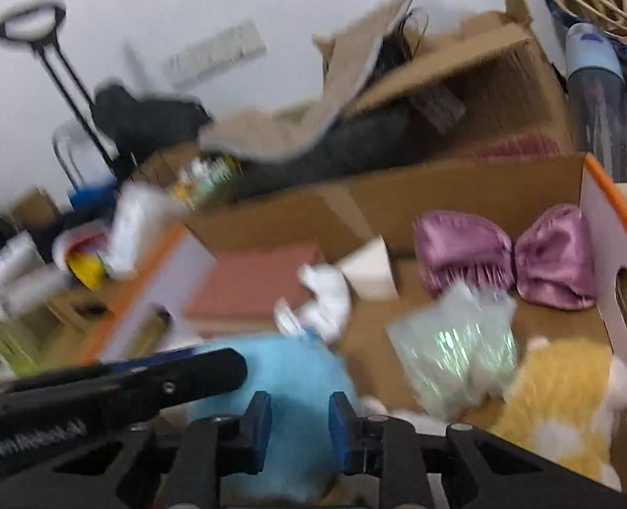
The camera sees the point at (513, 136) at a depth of 34 centimeters.
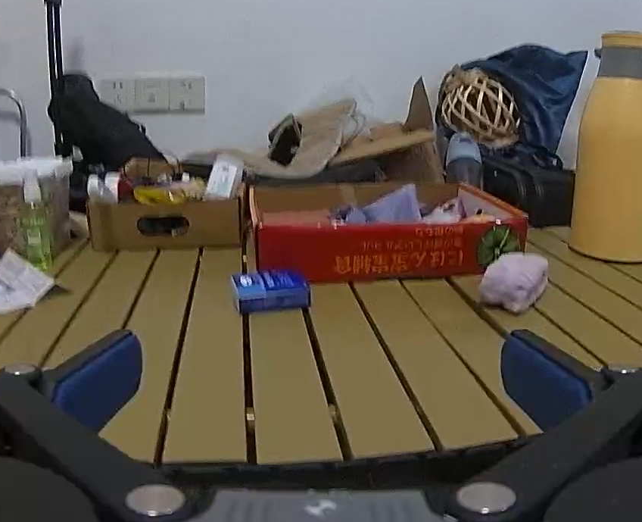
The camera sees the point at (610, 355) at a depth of 45 centimeters.
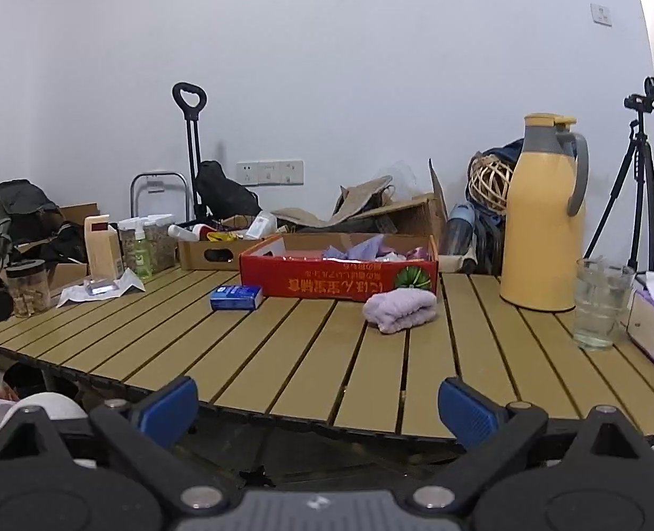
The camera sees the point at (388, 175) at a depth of 112 centimeters.
